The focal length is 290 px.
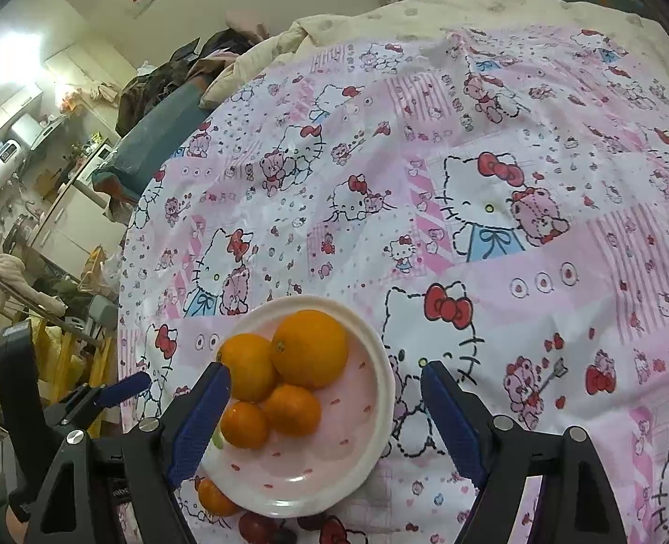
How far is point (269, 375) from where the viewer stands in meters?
0.223

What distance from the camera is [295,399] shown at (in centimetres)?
19.8

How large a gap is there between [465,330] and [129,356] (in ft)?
1.605

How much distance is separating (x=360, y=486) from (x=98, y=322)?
6.477 ft

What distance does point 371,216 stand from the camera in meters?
0.293

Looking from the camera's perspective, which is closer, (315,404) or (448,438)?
(448,438)

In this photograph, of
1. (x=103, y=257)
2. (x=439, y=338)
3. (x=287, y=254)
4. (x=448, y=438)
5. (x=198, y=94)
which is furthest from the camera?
(x=103, y=257)

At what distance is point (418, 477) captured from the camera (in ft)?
0.505

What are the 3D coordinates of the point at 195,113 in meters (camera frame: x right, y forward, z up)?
(-0.358, 0.612, 0.423)

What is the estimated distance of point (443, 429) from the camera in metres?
0.083

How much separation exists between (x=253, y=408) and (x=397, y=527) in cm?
15.0

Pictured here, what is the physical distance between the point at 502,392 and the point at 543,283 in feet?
0.284

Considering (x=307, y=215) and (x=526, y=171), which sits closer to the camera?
(x=526, y=171)

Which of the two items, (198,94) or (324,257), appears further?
(198,94)

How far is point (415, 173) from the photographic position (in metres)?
0.301

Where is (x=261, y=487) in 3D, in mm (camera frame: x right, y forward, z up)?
(-60, 183, -177)

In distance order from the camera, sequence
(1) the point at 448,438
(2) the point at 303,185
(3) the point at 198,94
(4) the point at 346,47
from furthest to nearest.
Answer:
(3) the point at 198,94, (4) the point at 346,47, (2) the point at 303,185, (1) the point at 448,438

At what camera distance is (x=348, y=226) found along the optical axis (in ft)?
0.981

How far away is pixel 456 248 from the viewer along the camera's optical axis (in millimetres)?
230

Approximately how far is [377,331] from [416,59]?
1.314 feet

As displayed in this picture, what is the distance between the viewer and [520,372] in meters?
0.157

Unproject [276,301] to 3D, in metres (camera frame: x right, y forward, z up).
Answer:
(-0.056, 0.274, -0.029)

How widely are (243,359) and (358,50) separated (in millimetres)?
640
